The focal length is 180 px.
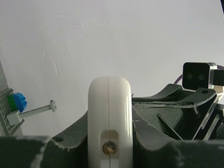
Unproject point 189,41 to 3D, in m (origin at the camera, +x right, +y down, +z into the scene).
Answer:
(0.336, -0.182, 0.753)

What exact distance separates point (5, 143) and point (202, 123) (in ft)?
0.673

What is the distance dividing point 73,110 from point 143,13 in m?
0.480

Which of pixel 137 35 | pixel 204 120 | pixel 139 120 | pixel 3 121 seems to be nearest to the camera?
pixel 139 120

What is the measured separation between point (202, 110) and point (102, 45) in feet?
1.803

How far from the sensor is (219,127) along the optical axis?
0.257 meters

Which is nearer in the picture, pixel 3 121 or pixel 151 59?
pixel 3 121

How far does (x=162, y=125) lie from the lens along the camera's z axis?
17.7 cm

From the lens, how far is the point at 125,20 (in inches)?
28.04

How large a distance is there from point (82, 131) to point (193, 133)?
14.7 cm

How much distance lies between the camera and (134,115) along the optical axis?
11.6 centimetres

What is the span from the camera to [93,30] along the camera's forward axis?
694 mm

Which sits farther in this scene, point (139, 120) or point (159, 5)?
point (159, 5)

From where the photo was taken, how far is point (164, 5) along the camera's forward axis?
2.406 ft

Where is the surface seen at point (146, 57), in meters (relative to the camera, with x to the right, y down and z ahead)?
(0.143, -0.108, 0.727)

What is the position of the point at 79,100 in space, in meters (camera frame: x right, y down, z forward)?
(-0.126, 0.066, 0.689)

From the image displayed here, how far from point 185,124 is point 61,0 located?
659 millimetres

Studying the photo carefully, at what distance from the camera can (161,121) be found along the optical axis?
6.93 inches

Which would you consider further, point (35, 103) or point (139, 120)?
point (35, 103)

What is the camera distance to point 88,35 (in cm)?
69.1

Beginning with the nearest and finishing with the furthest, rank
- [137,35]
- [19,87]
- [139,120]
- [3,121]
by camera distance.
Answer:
[139,120]
[3,121]
[19,87]
[137,35]

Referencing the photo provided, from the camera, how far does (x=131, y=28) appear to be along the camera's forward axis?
0.716m

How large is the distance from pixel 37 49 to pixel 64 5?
199 millimetres
